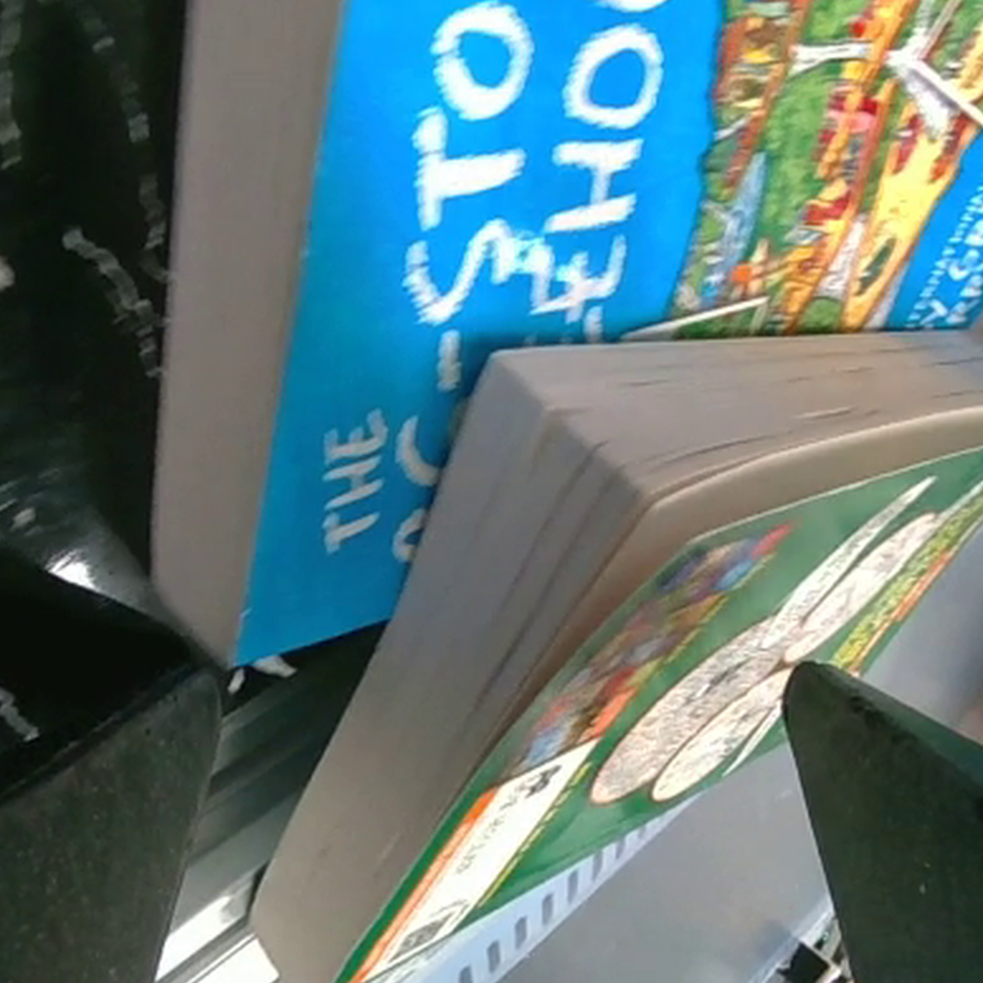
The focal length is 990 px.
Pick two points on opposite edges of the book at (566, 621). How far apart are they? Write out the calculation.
Physical span ≈ 16.0 cm
Opposite edges: (258, 931), (854, 334)
Span in the image = √((854 - 258)² + (931 - 334)²) = 844 px
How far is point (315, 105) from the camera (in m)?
0.092
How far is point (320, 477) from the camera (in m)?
0.117
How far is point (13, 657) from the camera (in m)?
0.126
